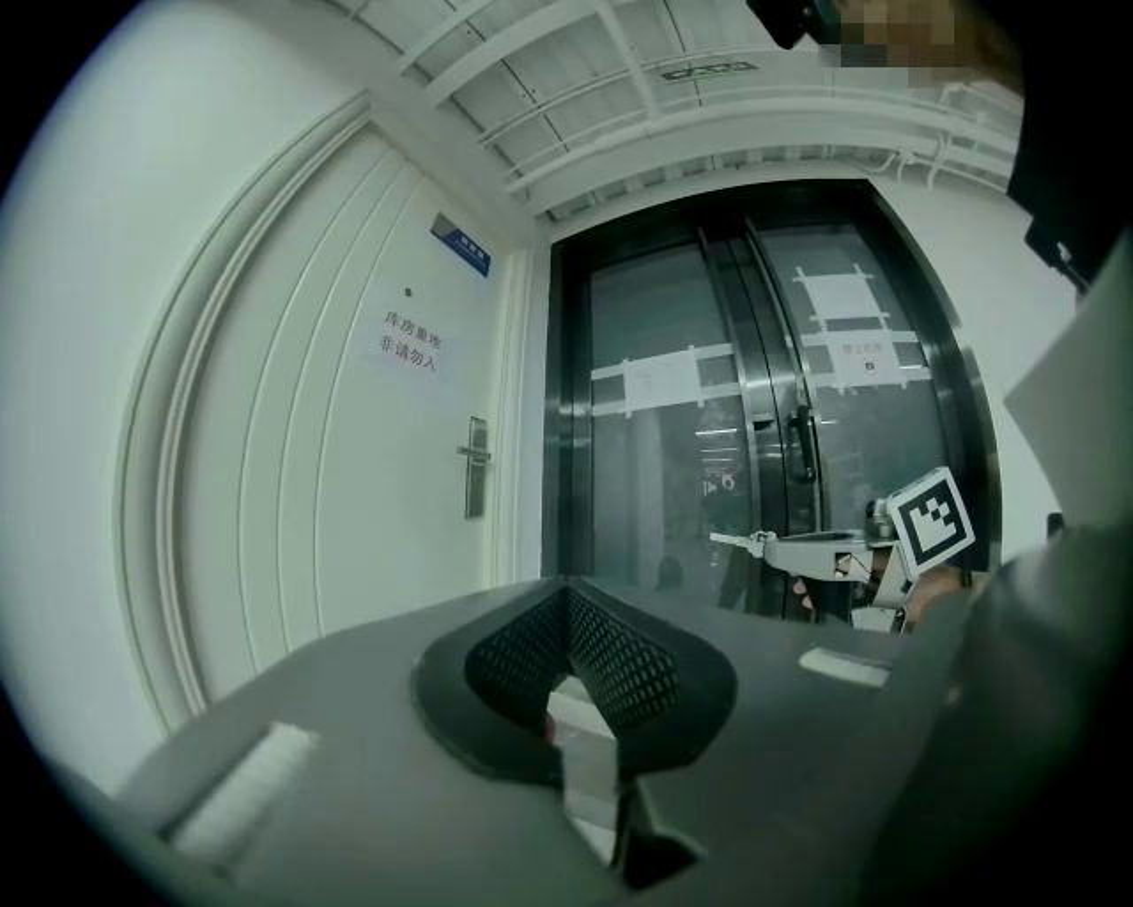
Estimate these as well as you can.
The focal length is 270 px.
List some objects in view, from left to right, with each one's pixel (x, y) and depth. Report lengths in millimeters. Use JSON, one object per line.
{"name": "white paper sign", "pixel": [409, 344], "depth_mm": 650}
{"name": "white paper sign", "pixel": [666, 379], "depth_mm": 1055}
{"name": "black glass double door", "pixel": [737, 369], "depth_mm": 880}

